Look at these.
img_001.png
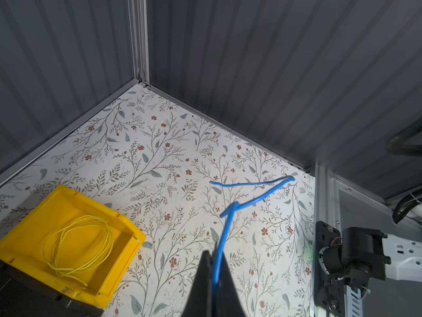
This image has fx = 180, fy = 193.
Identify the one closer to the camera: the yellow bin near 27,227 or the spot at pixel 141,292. the yellow bin near 27,227
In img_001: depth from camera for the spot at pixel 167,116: 59.2 cm
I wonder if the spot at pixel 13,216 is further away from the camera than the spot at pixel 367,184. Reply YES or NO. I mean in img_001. NO
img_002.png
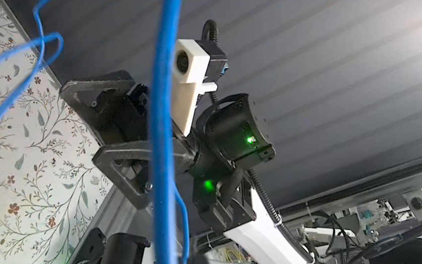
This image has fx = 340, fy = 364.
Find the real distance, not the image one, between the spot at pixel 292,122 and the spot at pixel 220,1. 29.3 cm
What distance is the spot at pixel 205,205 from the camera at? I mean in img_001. 46.1 cm
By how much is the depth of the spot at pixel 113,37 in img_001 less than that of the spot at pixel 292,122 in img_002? 25.8 cm
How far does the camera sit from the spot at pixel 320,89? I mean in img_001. 48.4 cm
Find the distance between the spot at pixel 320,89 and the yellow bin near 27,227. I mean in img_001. 69.1 cm
